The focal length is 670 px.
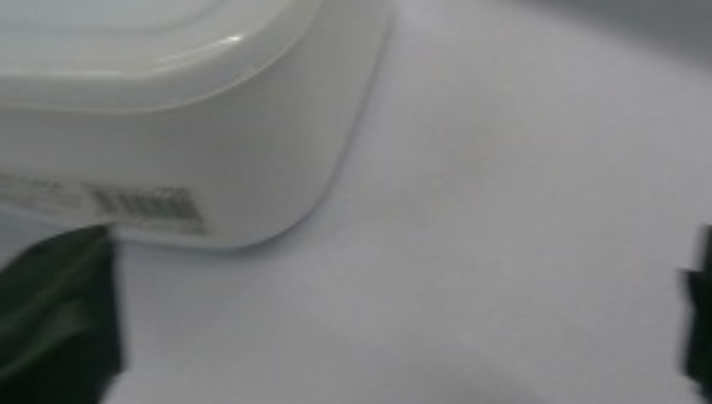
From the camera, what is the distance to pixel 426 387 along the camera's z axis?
0.142 meters

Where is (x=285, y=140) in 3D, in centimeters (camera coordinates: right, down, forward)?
(-1.6, -1.3, 14.8)

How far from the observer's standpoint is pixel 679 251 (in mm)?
154

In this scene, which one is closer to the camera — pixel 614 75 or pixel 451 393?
pixel 451 393

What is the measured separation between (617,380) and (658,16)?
0.117 metres

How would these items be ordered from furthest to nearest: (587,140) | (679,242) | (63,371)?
(587,140) > (679,242) > (63,371)

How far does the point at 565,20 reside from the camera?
205 mm

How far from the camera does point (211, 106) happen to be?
0.425ft

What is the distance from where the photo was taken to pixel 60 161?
0.484 ft

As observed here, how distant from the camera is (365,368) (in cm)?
14.6

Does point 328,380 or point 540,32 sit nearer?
point 328,380

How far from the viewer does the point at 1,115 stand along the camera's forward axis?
0.455 ft

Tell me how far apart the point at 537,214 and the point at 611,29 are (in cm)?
7.2

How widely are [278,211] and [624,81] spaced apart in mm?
103

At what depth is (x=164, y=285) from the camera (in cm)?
16.5

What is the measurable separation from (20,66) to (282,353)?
0.080 metres

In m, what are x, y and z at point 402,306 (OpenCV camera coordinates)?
(0.011, 0.024, 0.154)

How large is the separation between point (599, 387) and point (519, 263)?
33mm

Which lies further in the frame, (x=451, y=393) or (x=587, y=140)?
(x=587, y=140)

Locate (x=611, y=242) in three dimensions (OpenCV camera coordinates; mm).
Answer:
(60, 9, 157)

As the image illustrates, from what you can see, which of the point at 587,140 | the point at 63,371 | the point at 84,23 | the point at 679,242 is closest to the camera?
the point at 63,371

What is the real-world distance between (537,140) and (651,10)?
0.204 feet

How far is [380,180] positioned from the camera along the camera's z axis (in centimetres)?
17.7
